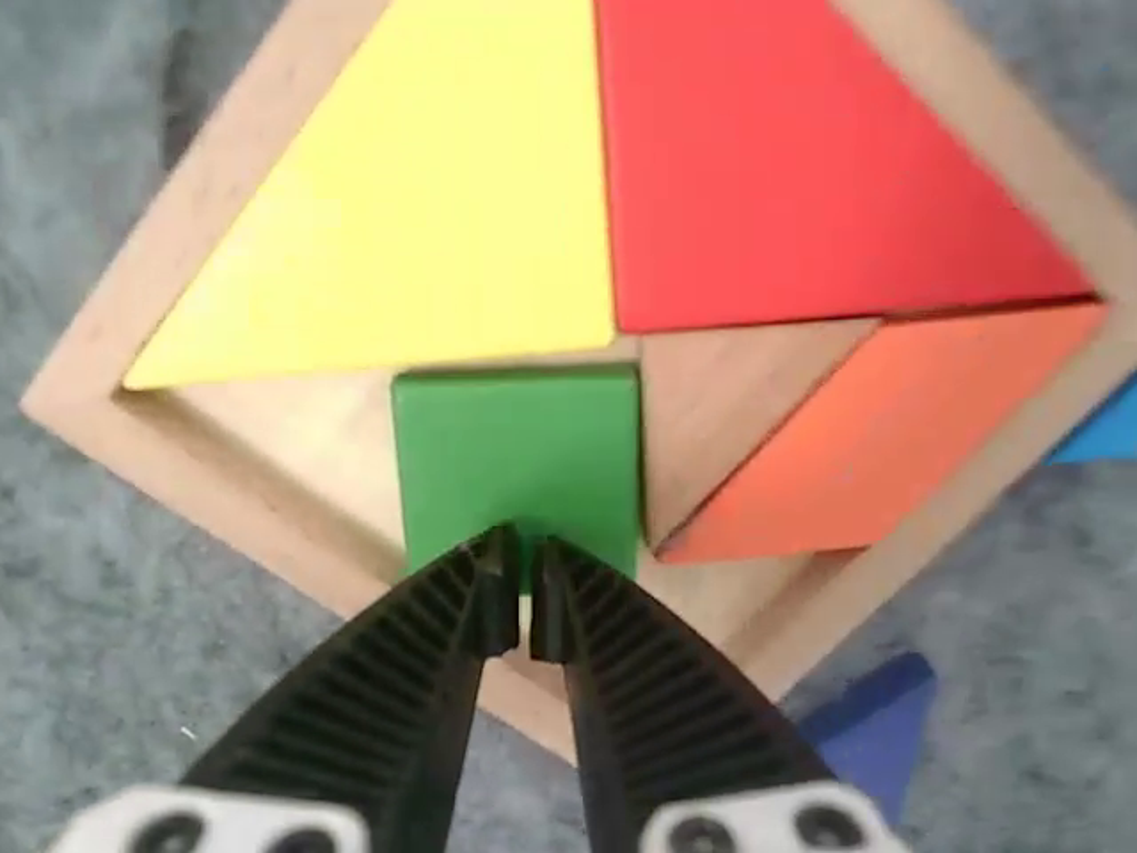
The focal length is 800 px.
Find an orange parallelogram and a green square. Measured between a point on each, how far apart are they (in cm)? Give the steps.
Orange parallelogram: pixel (871, 436), depth ~ 12.6 cm
Green square: pixel (516, 454), depth ~ 12.4 cm
Difference across the image ~ 5.5 cm
Depth difference = 12.6 - 12.4 = 0.2 cm
Total distance = sqrt(difference across the image**2 + depth difference**2) = sqrt(5.5**2 + 0.2**2) = 5.5 cm
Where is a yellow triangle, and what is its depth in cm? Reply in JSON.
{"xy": [427, 196], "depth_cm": 10.9}
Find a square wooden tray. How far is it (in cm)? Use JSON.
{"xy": [134, 400], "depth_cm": 12.0}
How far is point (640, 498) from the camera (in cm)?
13.1
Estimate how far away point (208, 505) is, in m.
0.124
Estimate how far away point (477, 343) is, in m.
0.116
